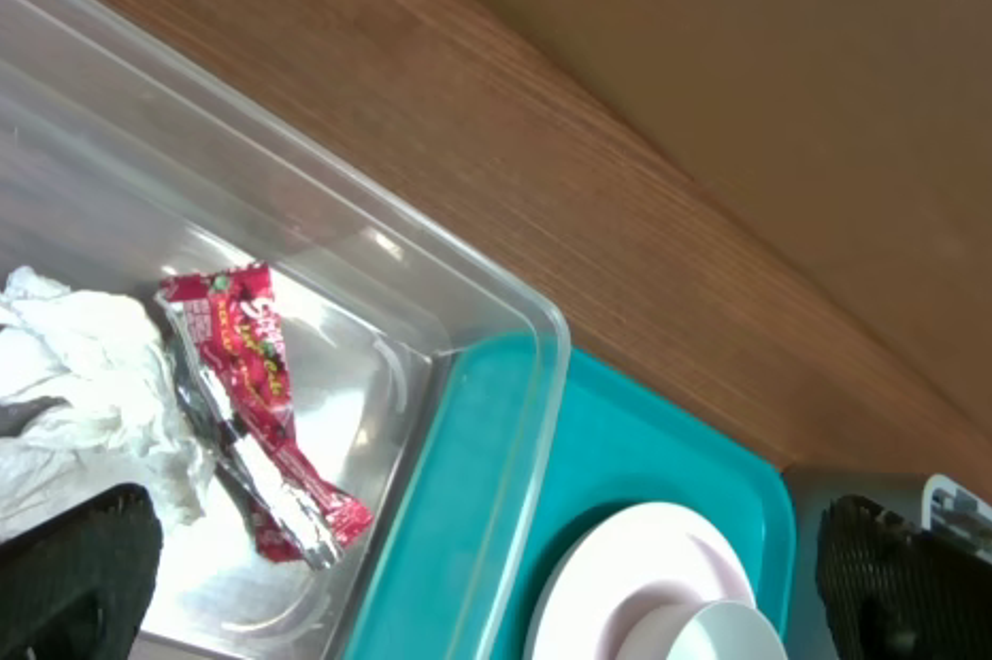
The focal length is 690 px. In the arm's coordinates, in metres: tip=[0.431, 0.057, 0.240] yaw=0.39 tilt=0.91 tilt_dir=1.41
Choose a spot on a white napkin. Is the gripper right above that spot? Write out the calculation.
White napkin: pixel (75, 352)
Where the gripper would land: (171, 490)
Gap right in the picture ≈ -0.041 m
Gap up in the picture ≈ 0.052 m
Picture right, in the arm's axes = (cos(yaw), sin(yaw)) = (cos(0.39), sin(0.39)) = (0.925, 0.380)
Picture up, in the arm's axes = (-sin(yaw), cos(yaw)) = (-0.380, 0.925)
Move = gap right · picture right + gap up · picture up = -0.041 · (0.925, 0.380) + 0.052 · (-0.380, 0.925) = (-0.058, 0.033) m
Goal = tip + move = (0.431, 0.057) + (-0.058, 0.033) = (0.373, 0.090) m
Distance to move = √((-0.058)² + 0.033²) = 0.067 m
Lined up (within 0.02 m)? 0.067 ≥ 0.02, so no
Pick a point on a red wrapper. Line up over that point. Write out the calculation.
Red wrapper: pixel (226, 299)
Where the gripper would land: (171, 490)
Gap right in the picture ≈ 0.010 m
Gap up in the picture ≈ 0.079 m
Picture right, in the arm's axes = (cos(yaw), sin(yaw)) = (cos(0.39), sin(0.39)) = (0.925, 0.380)
Picture up, in the arm's axes = (-sin(yaw), cos(yaw)) = (-0.380, 0.925)
Move = gap right · picture right + gap up · picture up = 0.010 · (0.925, 0.380) + 0.079 · (-0.380, 0.925) = (-0.021, 0.077) m
Goal = tip + move = (0.431, 0.057) + (-0.021, 0.077) = (0.410, 0.134) m
Distance to move = √((-0.021)² + 0.077²) = 0.080 m
Lined up to begin with (within 0.02 m)? 0.080 ≥ 0.02, so no
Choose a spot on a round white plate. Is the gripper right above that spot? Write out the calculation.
Round white plate: pixel (652, 561)
Where the gripper would land: (171, 490)
Gap right in the picture ≈ 0.282 m
Gap up in the picture ≈ -0.041 m
Picture right, in the arm's axes = (cos(yaw), sin(yaw)) = (cos(0.39), sin(0.39)) = (0.925, 0.380)
Picture up, in the arm's axes = (-sin(yaw), cos(yaw)) = (-0.380, 0.925)
Move = gap right · picture right + gap up · picture up = 0.282 · (0.925, 0.380) + (-0.041) · (-0.380, 0.925) = (0.276, 0.069) m
Goal = tip + move = (0.431, 0.057) + (0.276, 0.069) = (0.707, 0.126) m
Distance to move = √(0.276² + 0.069²) = 0.284 m
Lined up (within 0.02 m)? 0.284 ≥ 0.02, so no
